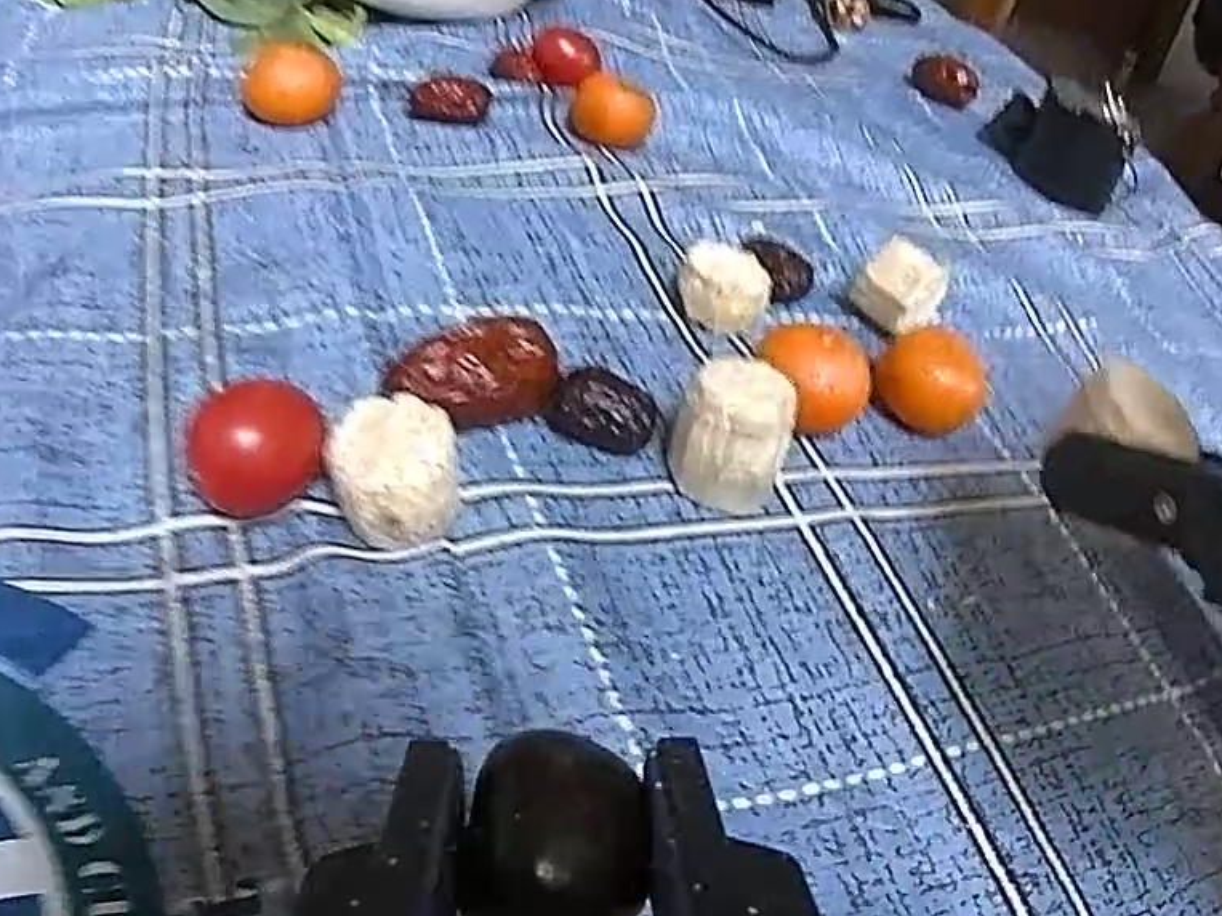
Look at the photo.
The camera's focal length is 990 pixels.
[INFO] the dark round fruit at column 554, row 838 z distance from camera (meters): 0.11
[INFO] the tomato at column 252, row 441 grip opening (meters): 0.03
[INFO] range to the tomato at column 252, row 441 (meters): 0.20
